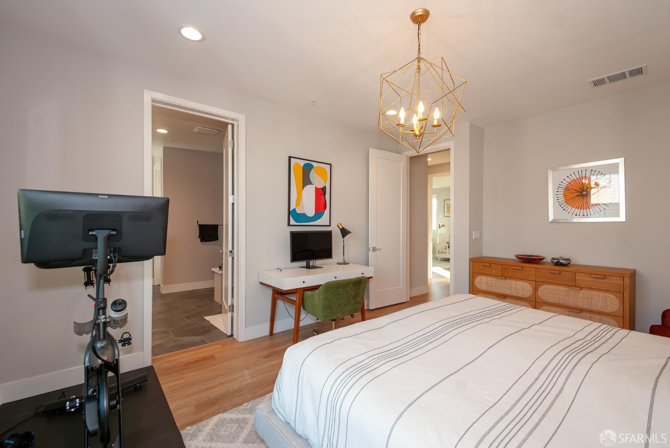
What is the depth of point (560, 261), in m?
3.183
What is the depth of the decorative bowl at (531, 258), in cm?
348.8
